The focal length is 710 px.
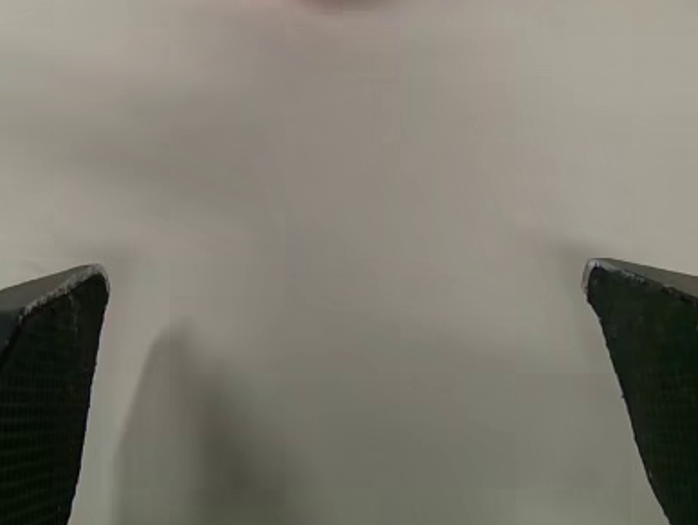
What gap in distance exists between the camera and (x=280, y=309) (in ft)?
0.35

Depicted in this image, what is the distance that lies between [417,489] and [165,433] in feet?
0.12

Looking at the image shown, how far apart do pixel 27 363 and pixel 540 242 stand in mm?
74

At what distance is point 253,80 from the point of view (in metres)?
0.13

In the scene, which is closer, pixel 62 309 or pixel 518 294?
pixel 62 309

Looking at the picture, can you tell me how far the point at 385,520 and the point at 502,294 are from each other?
3.6cm

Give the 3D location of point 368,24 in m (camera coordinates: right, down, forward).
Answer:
(0.004, -0.045, 0.132)

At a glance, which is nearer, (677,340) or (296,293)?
(677,340)

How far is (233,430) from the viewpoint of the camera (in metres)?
0.10

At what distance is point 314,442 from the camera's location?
0.10 metres

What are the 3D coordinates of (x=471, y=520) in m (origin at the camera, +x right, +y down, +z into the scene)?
(0.015, 0.031, 0.089)

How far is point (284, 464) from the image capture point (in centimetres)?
9.7

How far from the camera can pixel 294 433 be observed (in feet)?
0.32

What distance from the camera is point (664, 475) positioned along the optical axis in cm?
8.4

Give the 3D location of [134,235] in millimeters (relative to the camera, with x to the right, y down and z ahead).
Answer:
(-35, -4, 113)

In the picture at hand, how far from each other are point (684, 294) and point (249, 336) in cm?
5.8

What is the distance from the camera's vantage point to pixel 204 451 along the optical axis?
0.10 m

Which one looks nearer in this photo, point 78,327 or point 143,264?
point 78,327

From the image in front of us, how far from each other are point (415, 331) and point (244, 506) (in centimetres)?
3.4

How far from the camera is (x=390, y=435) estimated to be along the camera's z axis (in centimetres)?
9.7
